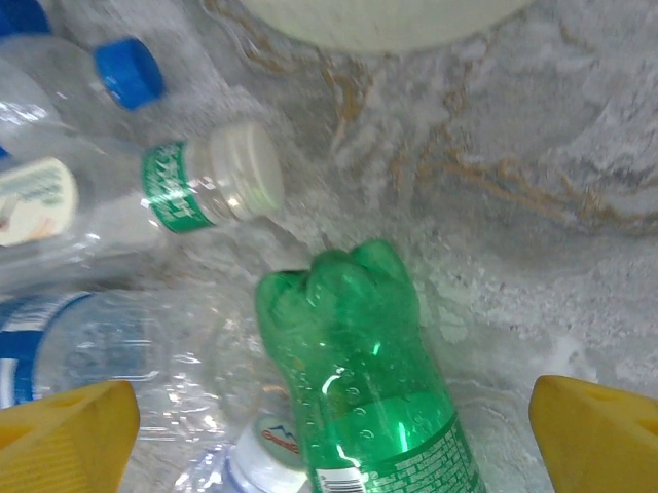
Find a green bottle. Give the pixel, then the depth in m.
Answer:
(362,380), 0.132 m

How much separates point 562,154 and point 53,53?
9.26 inches

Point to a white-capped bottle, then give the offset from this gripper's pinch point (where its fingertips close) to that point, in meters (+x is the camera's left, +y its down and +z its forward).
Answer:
(242, 175), offset (0.036, -0.064, 0.064)

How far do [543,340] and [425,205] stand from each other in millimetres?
76

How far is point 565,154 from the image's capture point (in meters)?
0.171

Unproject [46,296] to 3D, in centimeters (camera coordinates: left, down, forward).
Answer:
(12.5, 2.2, 17.5)

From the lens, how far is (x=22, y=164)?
16.3 centimetres

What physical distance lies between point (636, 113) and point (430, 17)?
0.311 ft

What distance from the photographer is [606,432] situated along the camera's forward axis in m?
0.070

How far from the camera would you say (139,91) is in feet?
0.621

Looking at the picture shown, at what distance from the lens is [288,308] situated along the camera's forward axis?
14.1 cm

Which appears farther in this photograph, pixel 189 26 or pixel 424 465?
pixel 189 26

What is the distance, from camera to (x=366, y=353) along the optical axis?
0.134 meters

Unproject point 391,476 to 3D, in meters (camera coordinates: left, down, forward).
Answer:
(-0.019, 0.071, 0.123)

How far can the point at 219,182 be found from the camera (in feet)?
0.521

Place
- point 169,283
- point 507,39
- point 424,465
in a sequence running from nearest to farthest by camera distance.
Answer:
point 424,465, point 507,39, point 169,283

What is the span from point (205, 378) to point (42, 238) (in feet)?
0.307

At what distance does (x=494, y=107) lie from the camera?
179 millimetres
